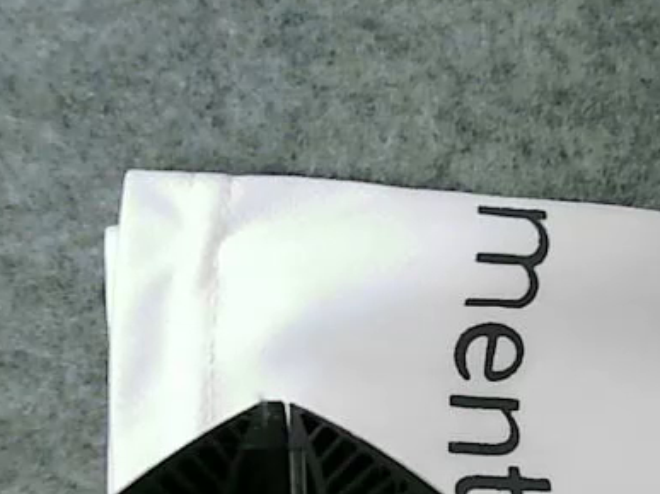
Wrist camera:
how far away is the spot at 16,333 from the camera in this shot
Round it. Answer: 6 inches
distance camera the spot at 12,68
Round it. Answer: 6 inches
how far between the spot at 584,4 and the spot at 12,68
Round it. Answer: 5 inches
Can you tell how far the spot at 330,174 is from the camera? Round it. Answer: 6 inches
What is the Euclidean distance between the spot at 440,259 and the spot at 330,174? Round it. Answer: 1 inch
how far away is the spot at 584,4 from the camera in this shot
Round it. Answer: 7 inches
